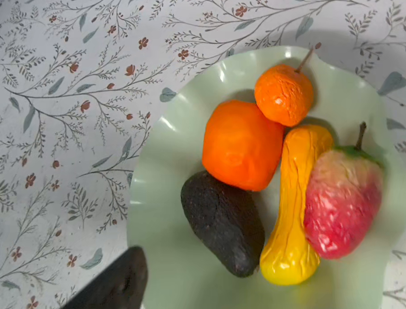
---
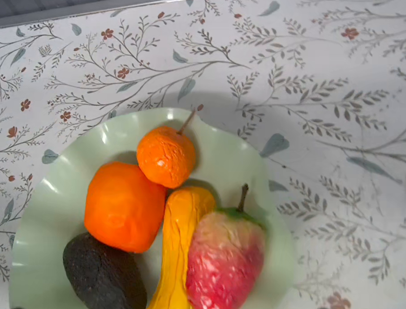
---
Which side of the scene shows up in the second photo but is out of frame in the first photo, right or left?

right

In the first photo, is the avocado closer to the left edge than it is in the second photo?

no

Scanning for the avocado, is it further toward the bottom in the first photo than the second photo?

no

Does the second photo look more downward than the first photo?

no

